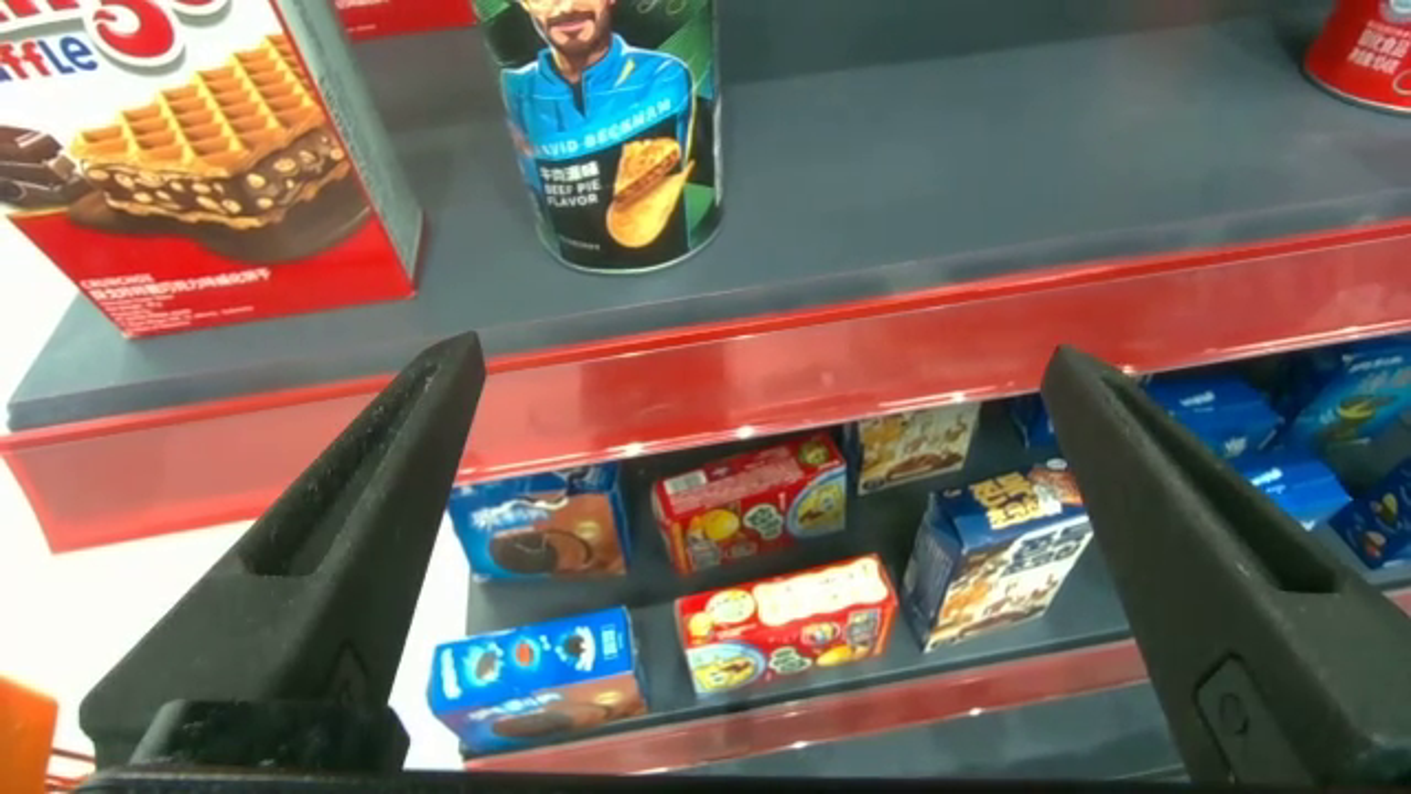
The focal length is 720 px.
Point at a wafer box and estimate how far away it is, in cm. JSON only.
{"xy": [208, 195], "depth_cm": 19.3}
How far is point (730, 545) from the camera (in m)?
0.56
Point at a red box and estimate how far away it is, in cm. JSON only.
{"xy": [761, 499], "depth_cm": 53.4}
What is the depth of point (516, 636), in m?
0.47
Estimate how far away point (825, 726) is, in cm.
52.9
